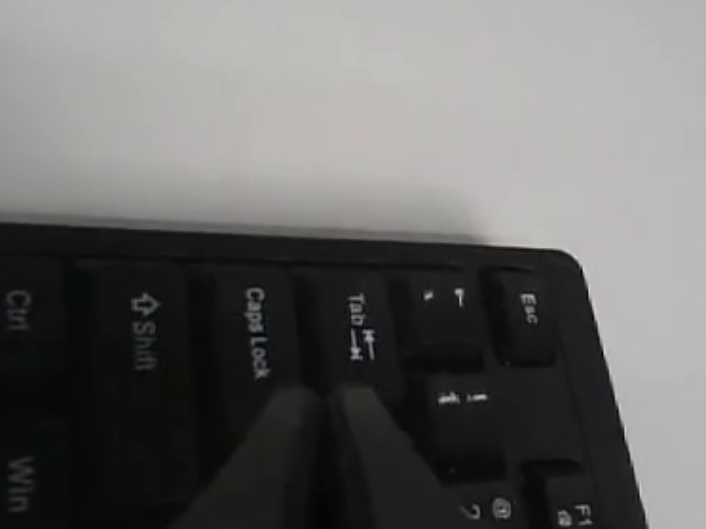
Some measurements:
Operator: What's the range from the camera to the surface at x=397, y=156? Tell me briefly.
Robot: From the lens, the surface at x=397, y=156 is about 20.5 cm away.
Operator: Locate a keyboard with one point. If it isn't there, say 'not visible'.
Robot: x=139, y=338
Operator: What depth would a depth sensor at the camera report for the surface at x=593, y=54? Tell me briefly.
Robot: The surface at x=593, y=54 is at a depth of 25.0 cm.
